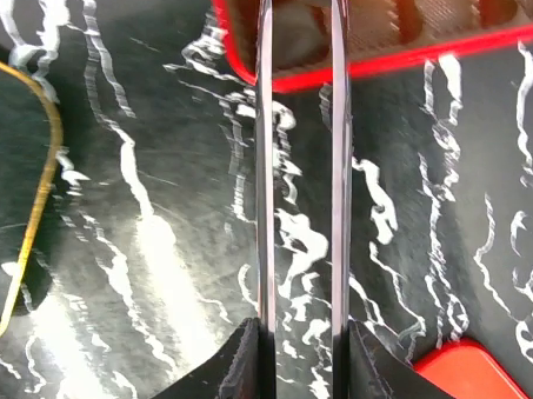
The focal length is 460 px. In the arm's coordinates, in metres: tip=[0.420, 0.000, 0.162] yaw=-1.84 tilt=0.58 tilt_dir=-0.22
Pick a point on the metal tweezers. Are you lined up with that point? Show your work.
Metal tweezers: at (264, 82)
Going straight down, the gripper lands at: (314, 232)
Offset right in the picture ≈ -0.013 m
Offset up in the picture ≈ 0.076 m
Picture right, in the arm's axes = (cos(yaw), sin(yaw)) = (cos(-1.84), sin(-1.84)) = (-0.266, -0.964)
Picture up, in the arm's axes = (-sin(yaw), cos(yaw)) = (0.964, -0.266)
Move = offset right · picture right + offset up · picture up = -0.013 · (-0.266, -0.964) + 0.076 · (0.964, -0.266) = (0.077, -0.008) m
Target = tip + move = (0.420, 0.000) + (0.077, -0.008) = (0.497, -0.008) m
Length of the move = √(0.077² + (-0.008)²) = 0.077 m
Lined up (within 0.02 m)? 0.077 ≥ 0.02, so no
